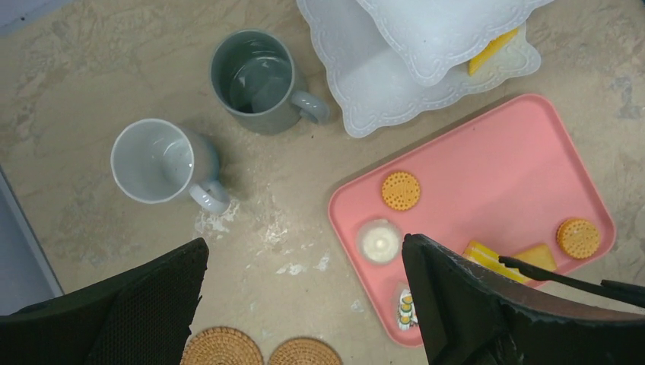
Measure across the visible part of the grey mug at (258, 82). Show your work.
Actual size ≈ 11.7 cm
Edges: (226, 37), (290, 127)
Apparent size = √((290 - 226)² + (127 - 37)²) = 110 px
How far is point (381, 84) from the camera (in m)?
0.406
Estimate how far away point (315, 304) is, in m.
0.415
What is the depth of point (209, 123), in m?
0.417
